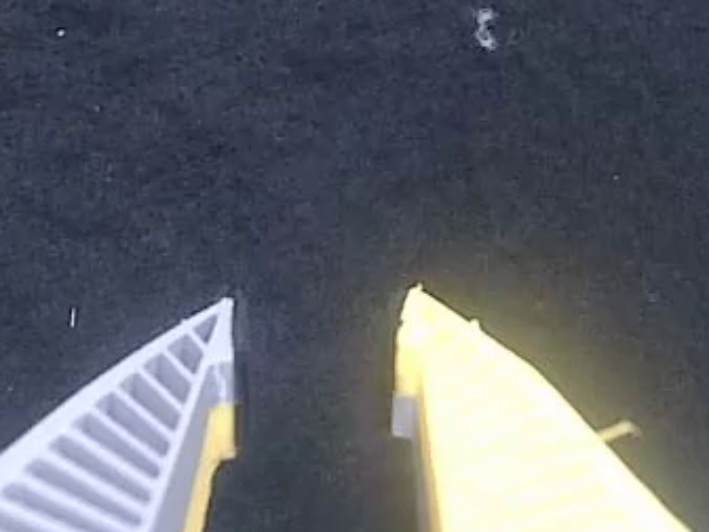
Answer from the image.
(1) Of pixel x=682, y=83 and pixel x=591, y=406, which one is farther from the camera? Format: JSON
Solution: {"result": "pixel x=682, y=83"}
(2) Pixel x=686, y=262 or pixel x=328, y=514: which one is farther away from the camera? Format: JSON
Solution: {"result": "pixel x=686, y=262"}
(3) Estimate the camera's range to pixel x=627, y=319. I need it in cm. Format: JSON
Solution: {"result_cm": 22.7}
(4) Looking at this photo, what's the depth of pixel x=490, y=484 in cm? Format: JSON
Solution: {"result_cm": 10.4}
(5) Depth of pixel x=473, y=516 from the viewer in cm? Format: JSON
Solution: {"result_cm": 9.9}
